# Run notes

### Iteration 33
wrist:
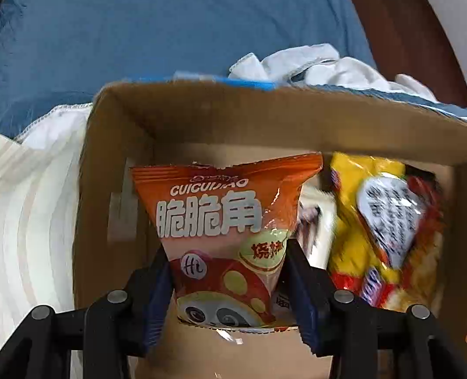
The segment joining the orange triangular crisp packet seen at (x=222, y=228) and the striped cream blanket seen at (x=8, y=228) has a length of 0.228 meters.

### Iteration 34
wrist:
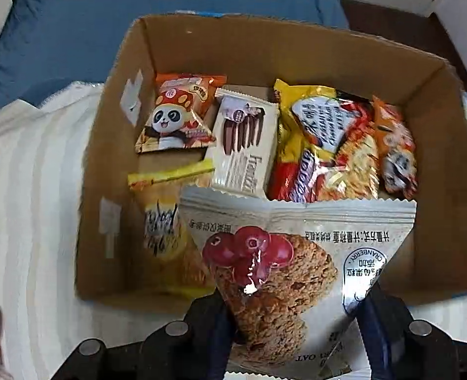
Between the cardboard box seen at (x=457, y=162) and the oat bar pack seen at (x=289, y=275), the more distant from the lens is the cardboard box.

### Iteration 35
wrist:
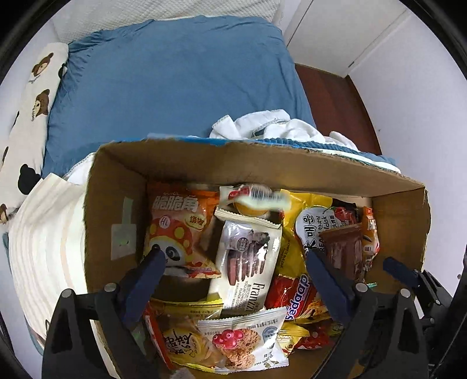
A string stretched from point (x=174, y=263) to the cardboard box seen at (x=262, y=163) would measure 0.111 meters.
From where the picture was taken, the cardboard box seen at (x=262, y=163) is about 0.118 meters away.
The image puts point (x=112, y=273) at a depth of 0.110 meters.
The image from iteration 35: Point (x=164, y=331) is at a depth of 0.132 meters.
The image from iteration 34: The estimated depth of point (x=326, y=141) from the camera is 0.288 meters.
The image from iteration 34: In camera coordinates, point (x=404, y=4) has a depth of 1.518 meters.
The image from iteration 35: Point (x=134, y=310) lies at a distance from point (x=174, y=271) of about 0.091 meters.
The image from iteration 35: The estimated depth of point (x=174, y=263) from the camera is 0.143 meters.
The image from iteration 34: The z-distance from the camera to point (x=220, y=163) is 0.286 meters.
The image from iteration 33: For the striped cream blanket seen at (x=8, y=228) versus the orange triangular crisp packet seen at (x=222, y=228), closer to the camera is the orange triangular crisp packet.
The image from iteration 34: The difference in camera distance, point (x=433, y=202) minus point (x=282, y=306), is 0.185 meters.
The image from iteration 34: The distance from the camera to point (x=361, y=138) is 0.288 meters.
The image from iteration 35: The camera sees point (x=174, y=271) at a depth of 0.151 meters.
